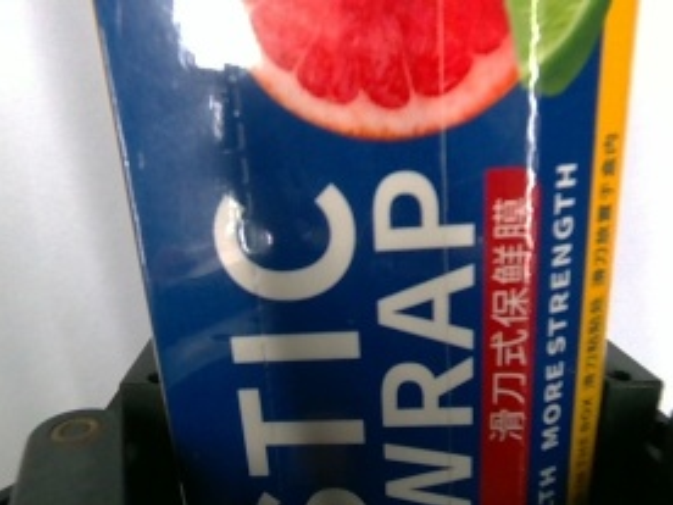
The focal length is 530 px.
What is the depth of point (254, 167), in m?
0.06
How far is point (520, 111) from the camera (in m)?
0.06
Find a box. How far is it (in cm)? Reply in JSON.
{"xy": [371, 145], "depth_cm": 5.6}
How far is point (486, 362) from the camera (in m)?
0.06
